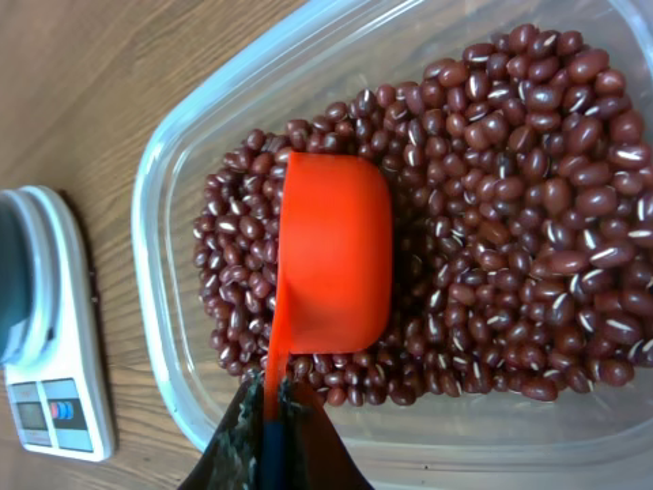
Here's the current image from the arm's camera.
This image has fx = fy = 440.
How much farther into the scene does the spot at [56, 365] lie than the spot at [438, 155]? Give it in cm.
About 18.8 cm.
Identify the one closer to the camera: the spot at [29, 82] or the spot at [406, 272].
The spot at [406, 272].
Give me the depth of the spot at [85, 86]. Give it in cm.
About 32.6 cm.
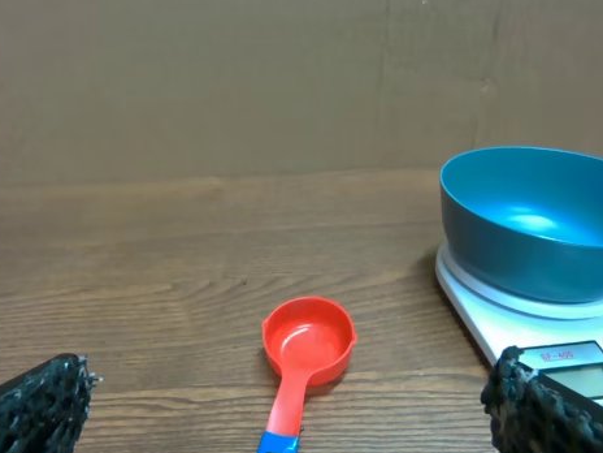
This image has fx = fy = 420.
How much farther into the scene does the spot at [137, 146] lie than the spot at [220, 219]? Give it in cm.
About 8.4 cm.
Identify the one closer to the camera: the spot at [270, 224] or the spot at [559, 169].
The spot at [559, 169].
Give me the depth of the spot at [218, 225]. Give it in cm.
About 48.6 cm.
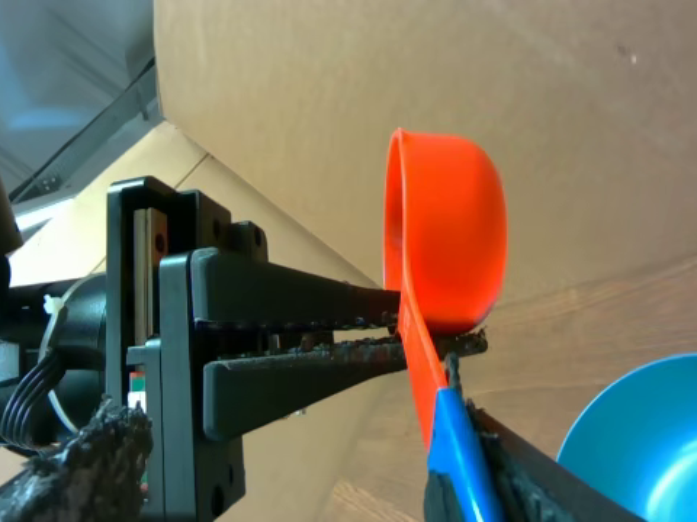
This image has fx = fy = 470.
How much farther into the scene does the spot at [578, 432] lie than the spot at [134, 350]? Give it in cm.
About 25.0 cm.
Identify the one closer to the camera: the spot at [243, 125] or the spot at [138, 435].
The spot at [138, 435].
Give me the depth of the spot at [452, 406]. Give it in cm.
About 8.2 cm.
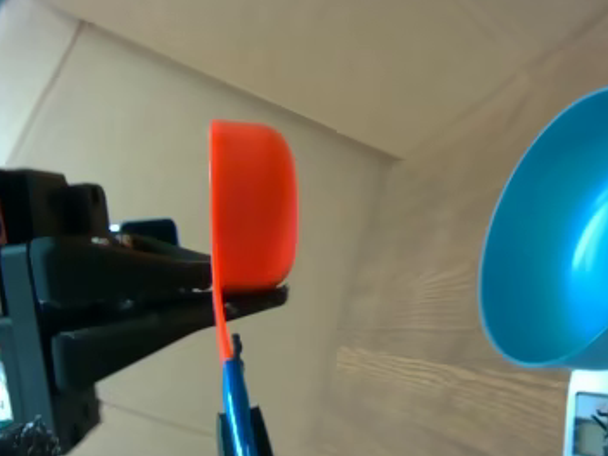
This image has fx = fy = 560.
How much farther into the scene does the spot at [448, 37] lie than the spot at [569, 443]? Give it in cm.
About 29.7 cm.
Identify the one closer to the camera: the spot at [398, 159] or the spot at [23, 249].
The spot at [23, 249].
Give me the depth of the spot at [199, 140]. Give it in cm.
About 103.2 cm.
